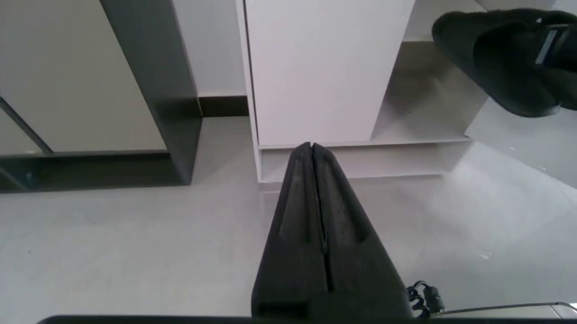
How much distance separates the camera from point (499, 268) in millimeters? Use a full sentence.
In camera coordinates, point (499, 268) has a depth of 604 millimeters.

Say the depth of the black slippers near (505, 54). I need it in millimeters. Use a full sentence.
Along the camera's viewing axis, the black slippers near (505, 54) is 411 millimeters out.

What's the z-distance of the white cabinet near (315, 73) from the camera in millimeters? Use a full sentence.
The estimated depth of the white cabinet near (315, 73) from the camera is 493 millimeters.

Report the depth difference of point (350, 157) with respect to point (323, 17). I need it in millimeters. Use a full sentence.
In this image, point (350, 157) is behind point (323, 17) by roughly 320 millimeters.

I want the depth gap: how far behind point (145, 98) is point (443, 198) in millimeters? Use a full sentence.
The depth of point (443, 198) exceeds that of point (145, 98) by 196 millimeters.

